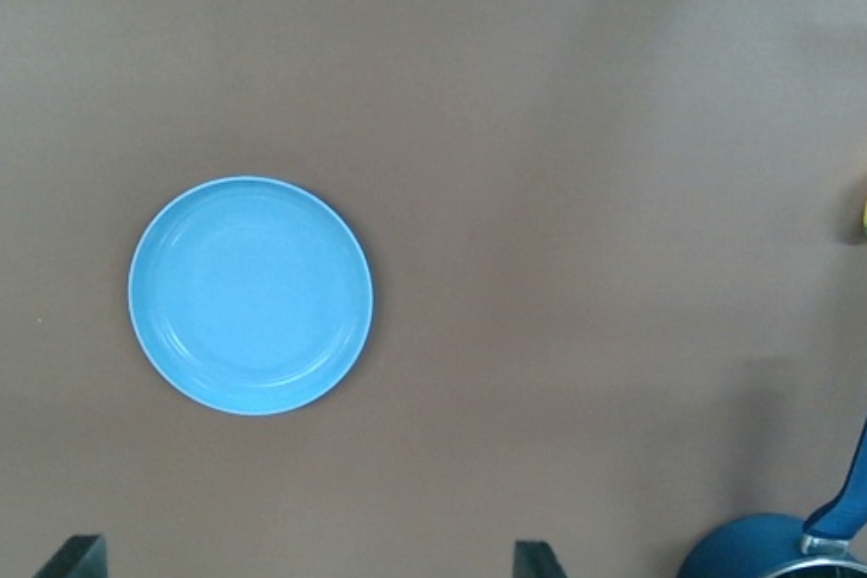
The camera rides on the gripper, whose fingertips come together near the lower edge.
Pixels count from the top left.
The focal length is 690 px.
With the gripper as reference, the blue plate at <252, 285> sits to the left.
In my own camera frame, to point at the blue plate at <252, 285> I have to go up.
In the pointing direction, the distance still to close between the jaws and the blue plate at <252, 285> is 428 mm.
